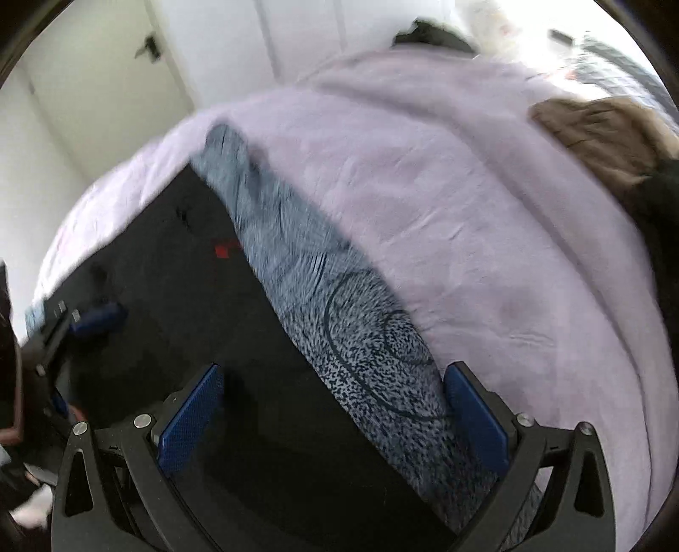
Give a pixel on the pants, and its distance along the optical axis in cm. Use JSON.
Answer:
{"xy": [178, 297], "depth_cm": 15.1}

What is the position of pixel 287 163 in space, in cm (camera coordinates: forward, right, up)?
(19.4, -3.8, 10.3)

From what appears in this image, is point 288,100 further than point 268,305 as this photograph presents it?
Yes

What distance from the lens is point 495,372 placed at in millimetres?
105

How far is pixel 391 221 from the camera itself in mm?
150

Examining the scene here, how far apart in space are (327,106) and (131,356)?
12.04 inches

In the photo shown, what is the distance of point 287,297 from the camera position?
5.18 inches

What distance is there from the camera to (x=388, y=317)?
0.114 meters

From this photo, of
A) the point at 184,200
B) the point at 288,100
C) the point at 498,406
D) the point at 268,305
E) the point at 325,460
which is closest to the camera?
the point at 498,406

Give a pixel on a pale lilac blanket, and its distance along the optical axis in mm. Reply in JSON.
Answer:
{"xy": [467, 191], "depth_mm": 157}

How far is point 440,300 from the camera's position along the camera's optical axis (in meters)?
0.126

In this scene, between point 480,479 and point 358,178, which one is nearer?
point 480,479

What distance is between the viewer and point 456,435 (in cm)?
8.7

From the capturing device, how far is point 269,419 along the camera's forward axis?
0.109 m

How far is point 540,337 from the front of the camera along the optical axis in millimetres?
108

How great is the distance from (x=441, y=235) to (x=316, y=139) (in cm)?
14.4

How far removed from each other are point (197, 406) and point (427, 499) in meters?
0.102

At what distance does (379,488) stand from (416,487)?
0.016 m

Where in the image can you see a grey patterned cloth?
(361, 340)

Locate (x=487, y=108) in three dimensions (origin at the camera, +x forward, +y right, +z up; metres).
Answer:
(0.184, 0.154, 0.184)
